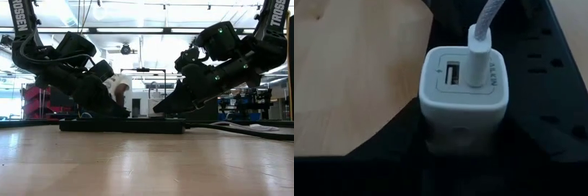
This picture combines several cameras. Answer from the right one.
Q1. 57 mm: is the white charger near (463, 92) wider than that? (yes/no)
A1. no

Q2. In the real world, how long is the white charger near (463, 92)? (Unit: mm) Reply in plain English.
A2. The object referred to as the white charger near (463, 92) is roughly 46 mm long.

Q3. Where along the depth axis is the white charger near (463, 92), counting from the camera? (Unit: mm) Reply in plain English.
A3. Seen from the camera, the white charger near (463, 92) lies at a depth of 83 mm.

